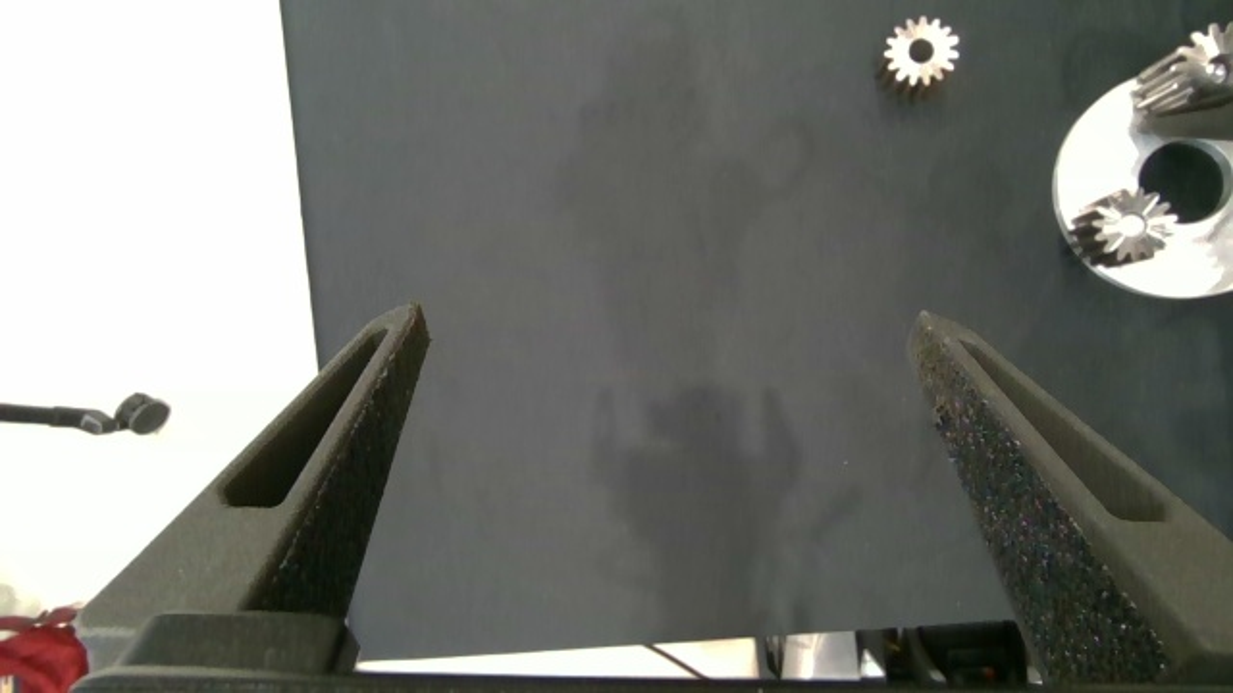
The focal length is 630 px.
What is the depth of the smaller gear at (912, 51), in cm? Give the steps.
Actual size: about 4.0 cm
Edge pixels: (887, 49), (956, 57)
Size in the image = sqrt((956 - 887)^2 + (57 - 49)^2) = 69 px
Depth = focal length * actual size / size in the image = 630 * 4.0 / 69 = 36.5 cm
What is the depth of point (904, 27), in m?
0.379
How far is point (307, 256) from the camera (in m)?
0.455
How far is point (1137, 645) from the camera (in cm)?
6.8
